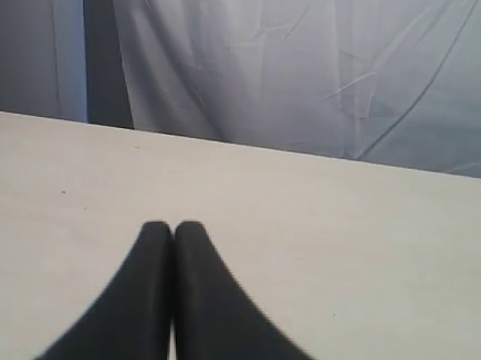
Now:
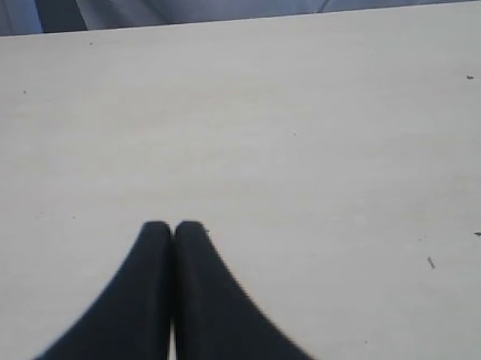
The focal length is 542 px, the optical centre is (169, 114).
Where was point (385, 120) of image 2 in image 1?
[429, 318]
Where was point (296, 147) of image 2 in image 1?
[332, 330]
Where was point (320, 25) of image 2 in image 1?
[369, 179]
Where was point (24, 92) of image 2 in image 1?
[62, 190]
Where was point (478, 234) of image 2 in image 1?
out of view
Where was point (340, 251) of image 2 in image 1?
out of view
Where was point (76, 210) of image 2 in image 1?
hidden
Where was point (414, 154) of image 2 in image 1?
out of view
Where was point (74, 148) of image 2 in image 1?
[101, 274]
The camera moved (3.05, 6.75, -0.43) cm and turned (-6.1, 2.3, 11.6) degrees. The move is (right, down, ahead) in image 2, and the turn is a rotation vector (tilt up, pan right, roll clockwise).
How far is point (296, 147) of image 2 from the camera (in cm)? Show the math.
In image 1: (332, 330)
Lens distortion: small
With the camera's turn undone = (332, 330) rotated by (6.1, -2.3, -11.6) degrees = (336, 231)
Disparity in y = 231 − 147 = 84 px
Pixels from centre = 231 − 114 = 117 px
Depth = (focal length × move down − pixels from centre × move ahead) / disparity = (542 × 6.75 − 117 × (-0.43)) / 84 = (3658.5 − (-50.31)) / 84 = 3708.81 / 84 = 44.2 cm
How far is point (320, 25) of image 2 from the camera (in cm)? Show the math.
In image 1: (369, 179)
Lens distortion: small
With the camera's turn undone = (369, 179) rotated by (6.1, -2.3, -11.6) degrees = (347, 82)
Disparity in y = 82 − 25 = 57 px
Pixels from centre = 82 − 114 = -32 px
Depth = (focal length × move down − pixels from centre × move ahead) / disparity = (542 × 6.75 − (-32) × (-0.43)) / 57 = (3658.5 − 13.76) / 57 = 3644.74 / 57 = 63.9 cm
